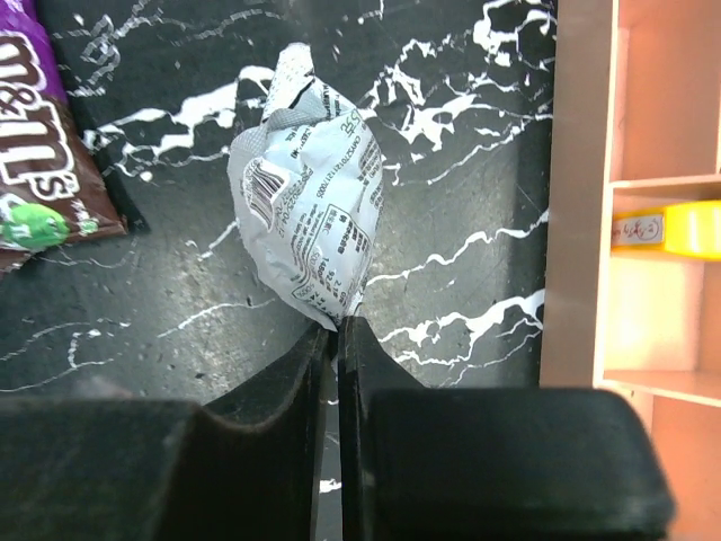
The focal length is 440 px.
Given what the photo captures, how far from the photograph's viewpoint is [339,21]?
0.661 feet

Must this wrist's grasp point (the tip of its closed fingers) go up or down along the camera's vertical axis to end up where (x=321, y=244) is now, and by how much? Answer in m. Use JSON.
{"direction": "up", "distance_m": 0.025}

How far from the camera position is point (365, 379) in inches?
3.48

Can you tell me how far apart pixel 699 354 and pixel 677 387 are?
0.04 meters

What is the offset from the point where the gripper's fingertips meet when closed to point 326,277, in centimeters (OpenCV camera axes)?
(-0.2, -1.6, -2.3)

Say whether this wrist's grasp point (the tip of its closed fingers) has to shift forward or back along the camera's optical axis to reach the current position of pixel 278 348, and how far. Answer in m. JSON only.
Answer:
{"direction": "forward", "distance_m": 0.054}

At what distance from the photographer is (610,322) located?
0.20 m

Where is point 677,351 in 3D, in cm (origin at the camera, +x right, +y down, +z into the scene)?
(14.3, 3.5, 19.9)

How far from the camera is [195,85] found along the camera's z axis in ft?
0.64

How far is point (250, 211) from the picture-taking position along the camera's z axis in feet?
0.39

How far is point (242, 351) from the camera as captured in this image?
20.2 cm

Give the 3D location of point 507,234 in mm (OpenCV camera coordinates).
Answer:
(71, -19, 214)

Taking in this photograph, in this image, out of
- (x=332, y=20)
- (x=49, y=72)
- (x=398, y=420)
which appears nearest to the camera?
(x=398, y=420)

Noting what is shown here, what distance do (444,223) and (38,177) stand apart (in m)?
0.17

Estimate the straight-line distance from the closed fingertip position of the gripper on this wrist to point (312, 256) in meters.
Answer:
0.03

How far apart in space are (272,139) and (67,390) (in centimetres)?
15.7

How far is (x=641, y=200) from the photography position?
0.590 ft

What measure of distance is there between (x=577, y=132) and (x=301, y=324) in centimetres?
15.0

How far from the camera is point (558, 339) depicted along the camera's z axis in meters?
0.20

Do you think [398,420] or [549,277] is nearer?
[398,420]

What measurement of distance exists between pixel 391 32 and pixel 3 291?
0.680 ft

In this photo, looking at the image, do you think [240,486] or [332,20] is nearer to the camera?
[240,486]

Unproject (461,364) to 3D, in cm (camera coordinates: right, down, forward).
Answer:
(4.8, 4.3, 21.3)

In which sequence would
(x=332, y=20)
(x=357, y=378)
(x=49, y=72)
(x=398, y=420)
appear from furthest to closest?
(x=332, y=20) → (x=49, y=72) → (x=357, y=378) → (x=398, y=420)

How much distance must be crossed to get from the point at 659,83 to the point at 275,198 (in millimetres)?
177

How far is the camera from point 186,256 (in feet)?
0.65

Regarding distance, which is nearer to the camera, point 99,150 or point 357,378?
point 357,378
